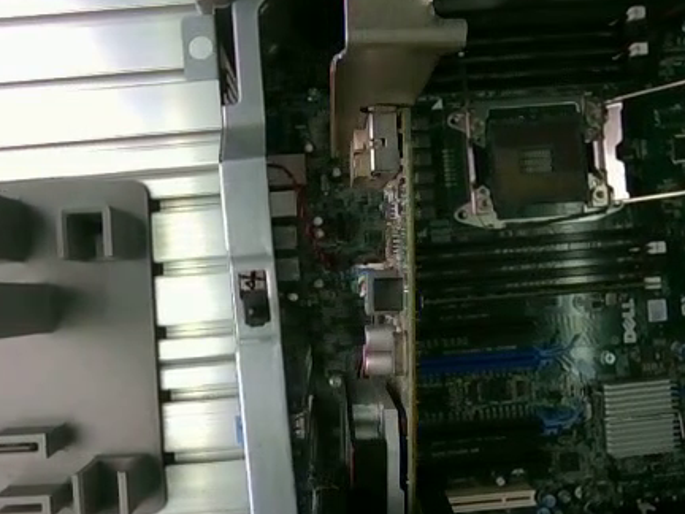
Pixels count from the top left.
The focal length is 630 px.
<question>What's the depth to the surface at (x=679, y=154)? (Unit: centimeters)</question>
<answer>38.0 centimeters</answer>
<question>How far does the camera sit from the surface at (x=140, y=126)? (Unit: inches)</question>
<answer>15.5 inches</answer>
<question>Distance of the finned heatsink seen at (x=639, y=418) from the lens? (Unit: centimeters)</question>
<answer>36.6 centimeters</answer>
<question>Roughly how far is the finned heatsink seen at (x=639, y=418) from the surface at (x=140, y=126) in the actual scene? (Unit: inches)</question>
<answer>13.9 inches</answer>
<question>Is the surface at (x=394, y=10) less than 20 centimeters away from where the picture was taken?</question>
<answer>Yes</answer>
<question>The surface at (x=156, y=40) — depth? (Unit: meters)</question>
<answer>0.396 meters</answer>
